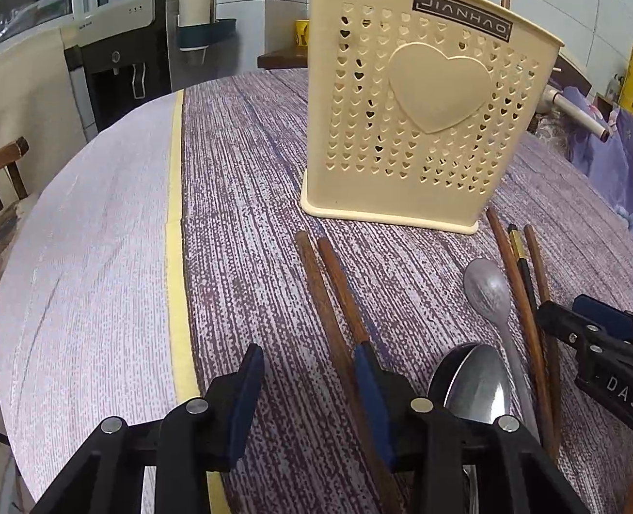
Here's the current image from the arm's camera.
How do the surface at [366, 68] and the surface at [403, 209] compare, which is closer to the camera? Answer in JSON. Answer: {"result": "surface at [366, 68]"}
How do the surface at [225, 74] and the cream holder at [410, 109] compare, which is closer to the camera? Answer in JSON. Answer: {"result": "cream holder at [410, 109]"}
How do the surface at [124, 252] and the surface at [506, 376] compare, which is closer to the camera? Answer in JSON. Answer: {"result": "surface at [506, 376]"}
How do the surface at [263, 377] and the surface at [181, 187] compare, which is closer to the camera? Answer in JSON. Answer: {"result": "surface at [263, 377]"}
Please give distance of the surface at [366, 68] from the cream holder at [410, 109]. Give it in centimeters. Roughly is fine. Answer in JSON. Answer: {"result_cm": 3}
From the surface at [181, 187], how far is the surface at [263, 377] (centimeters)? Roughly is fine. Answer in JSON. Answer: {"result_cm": 17}
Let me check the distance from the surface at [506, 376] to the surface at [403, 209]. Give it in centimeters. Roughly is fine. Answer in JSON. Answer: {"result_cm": 12}
